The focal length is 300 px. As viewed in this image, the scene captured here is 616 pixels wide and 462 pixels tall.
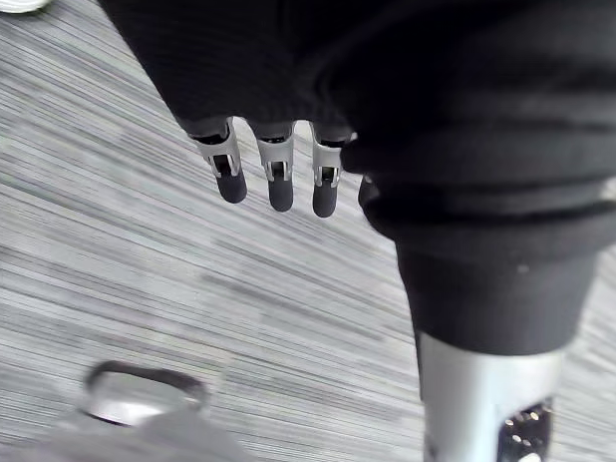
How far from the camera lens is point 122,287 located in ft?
1.623

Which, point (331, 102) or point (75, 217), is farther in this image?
point (75, 217)

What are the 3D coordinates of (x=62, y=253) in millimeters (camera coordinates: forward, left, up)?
(467, 372, -35)

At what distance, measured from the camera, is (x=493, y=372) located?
0.205 ft

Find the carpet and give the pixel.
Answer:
(136, 268)

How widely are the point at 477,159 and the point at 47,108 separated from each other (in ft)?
2.052

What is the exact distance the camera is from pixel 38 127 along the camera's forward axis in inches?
18.36

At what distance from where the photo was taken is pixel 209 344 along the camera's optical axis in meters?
0.546

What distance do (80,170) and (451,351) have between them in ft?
1.912

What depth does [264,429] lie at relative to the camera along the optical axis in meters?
0.580

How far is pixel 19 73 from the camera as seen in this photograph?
0.462m

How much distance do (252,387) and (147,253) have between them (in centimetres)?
31.6

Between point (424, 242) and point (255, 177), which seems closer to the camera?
point (424, 242)

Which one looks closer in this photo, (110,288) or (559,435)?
(110,288)

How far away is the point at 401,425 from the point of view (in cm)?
72.7

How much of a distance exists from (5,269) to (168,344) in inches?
9.95

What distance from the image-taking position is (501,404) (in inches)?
2.49

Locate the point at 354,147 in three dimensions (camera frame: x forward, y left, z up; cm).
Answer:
(6.9, -1.1, 1.9)
